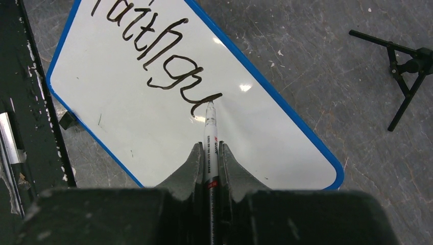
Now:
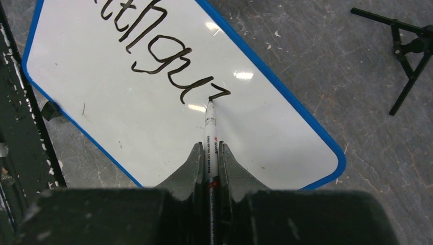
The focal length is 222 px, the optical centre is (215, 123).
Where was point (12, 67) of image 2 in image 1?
[35, 80]
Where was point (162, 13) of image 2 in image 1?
[177, 36]
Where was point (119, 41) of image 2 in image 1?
[137, 59]
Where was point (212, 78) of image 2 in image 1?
[221, 94]
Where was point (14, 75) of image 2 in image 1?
[36, 87]
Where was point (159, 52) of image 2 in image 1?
[173, 70]
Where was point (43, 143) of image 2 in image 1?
[58, 150]
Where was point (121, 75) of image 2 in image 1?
[136, 89]
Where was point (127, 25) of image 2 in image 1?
[145, 45]
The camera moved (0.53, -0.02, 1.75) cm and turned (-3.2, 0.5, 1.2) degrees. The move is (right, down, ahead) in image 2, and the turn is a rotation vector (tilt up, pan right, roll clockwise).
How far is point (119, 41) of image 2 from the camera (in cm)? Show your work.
In image 1: (137, 59)
Lens distortion: small
With the camera's turn undone = (137, 59) rotated by (3.2, -0.5, -1.2) degrees = (132, 47)
Shift in x = 132 - 119 = 13 px
Pixels from centre = 132 - 215 = -83 px
Depth = (focal length · move right - pixels from centre · move ahead) / shift = (222 · 0.53 - (-83) · 1.75) / 13 = (117.66 - (-145.25)) / 13 = 262.91 / 13 = 20.2 cm
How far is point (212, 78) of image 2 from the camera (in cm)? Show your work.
In image 1: (221, 94)
Lens distortion: small
With the camera's turn undone = (221, 94) rotated by (3.2, -0.5, -1.2) degrees = (218, 81)
Shift in x = 218 - 212 = 6 px, too small to triangulate
Depth ≈ 18.1 cm
